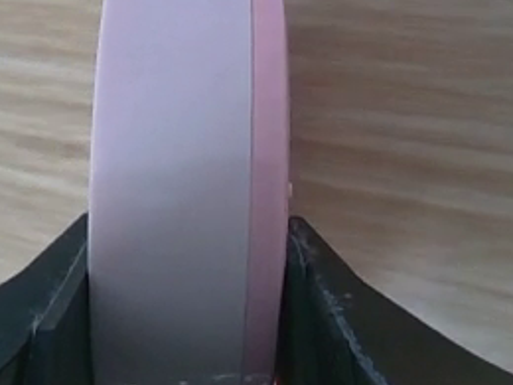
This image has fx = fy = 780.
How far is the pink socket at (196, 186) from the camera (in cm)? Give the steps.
Real size ≈ 2.6 cm
Edge pixels: (91, 186), (287, 186)
Size in the image = 287 - 91 = 196 px
Distance from the camera = focal length * real size / size in the image = 780 * 2.6 / 196 = 10.3 cm
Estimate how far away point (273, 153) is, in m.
0.104
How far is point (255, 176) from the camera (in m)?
0.103
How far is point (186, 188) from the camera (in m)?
0.103
